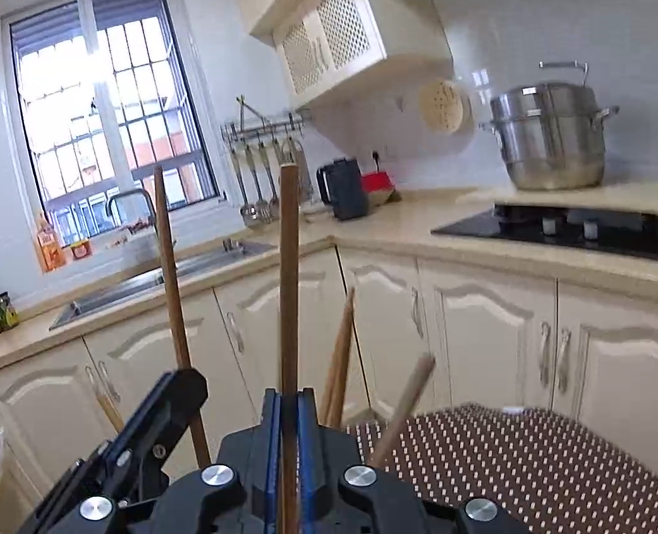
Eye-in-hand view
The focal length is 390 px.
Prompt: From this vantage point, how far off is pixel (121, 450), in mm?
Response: Around 114mm.

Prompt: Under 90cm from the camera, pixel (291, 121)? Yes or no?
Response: No

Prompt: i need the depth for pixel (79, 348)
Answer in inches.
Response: Estimated at 36.8in.

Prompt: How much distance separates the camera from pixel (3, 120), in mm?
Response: That's 1161mm.

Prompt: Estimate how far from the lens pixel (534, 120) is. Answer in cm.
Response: Looks like 73.3cm.

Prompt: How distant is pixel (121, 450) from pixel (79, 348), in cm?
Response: approx 105.1cm

